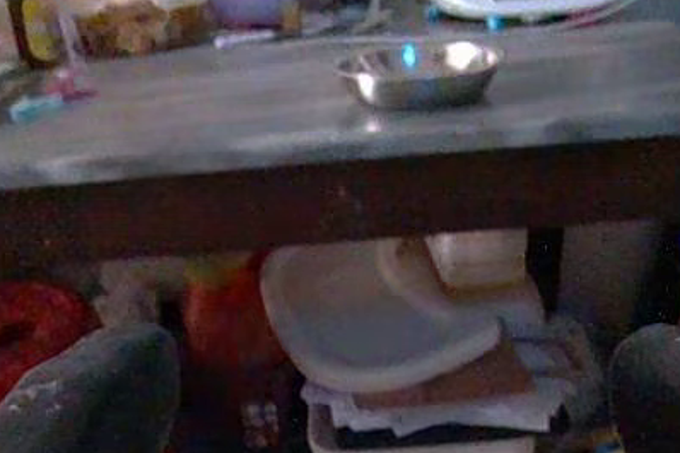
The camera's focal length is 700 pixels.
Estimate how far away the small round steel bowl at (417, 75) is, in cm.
52.2
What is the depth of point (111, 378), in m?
0.078
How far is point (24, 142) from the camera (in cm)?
51.1
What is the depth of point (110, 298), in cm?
101.2
